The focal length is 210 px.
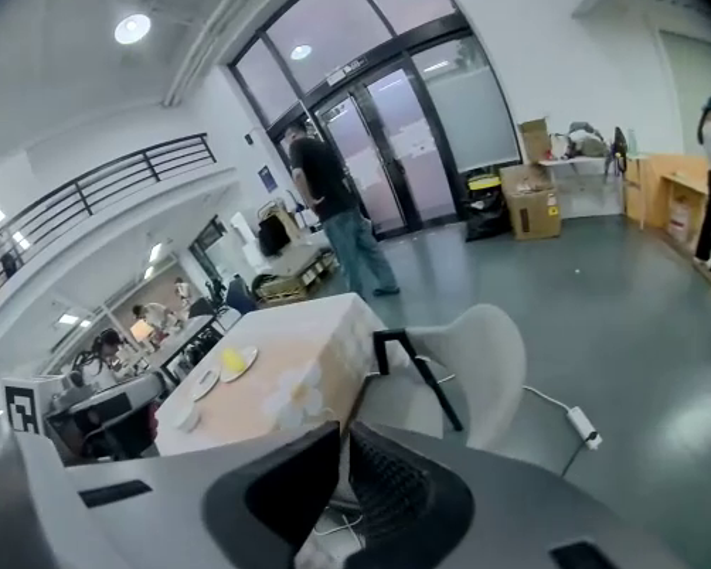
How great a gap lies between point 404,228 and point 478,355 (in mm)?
3439

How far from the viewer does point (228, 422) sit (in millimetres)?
389

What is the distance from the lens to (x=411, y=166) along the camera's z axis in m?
3.019

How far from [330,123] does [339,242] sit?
2.550 m

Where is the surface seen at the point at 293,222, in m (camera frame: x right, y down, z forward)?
(-1.048, -1.084, 3.617)

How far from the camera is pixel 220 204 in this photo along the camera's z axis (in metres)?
4.510

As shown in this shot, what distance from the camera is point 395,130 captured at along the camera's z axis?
2817 millimetres

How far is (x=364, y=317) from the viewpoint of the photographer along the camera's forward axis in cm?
68.2

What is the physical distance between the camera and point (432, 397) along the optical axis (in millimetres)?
603

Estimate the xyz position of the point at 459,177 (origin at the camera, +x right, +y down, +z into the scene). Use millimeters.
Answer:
(1457, -1535, 2805)

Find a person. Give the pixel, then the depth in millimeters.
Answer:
(334, 207), 1720 millimeters

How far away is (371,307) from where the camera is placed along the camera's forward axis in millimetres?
2094

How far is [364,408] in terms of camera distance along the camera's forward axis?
639 millimetres

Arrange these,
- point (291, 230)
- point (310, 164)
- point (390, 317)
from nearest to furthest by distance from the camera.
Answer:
1. point (310, 164)
2. point (390, 317)
3. point (291, 230)

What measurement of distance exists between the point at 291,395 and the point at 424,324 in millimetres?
1341

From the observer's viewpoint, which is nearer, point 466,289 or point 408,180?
point 466,289

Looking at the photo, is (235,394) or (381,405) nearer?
(235,394)

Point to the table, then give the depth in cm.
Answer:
[276,364], 52.4 cm

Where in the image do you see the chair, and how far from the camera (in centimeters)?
[478, 355], 36.6 centimeters

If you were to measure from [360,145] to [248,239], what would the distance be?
2917 millimetres
